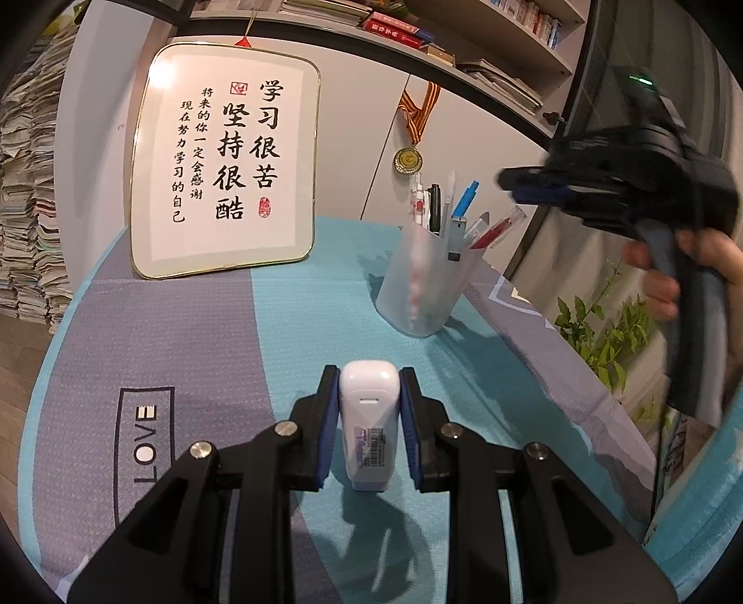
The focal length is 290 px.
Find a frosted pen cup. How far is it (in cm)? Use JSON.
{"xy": [421, 290], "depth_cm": 23.1}
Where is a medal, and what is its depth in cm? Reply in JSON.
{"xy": [408, 162], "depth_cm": 56.9}
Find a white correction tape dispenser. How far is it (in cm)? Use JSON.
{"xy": [370, 384], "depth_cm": 10.9}
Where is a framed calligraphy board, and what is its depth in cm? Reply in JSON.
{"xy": [223, 164], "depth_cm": 21.6}
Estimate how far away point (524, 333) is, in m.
0.329
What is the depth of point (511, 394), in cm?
22.9
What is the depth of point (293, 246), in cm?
28.7
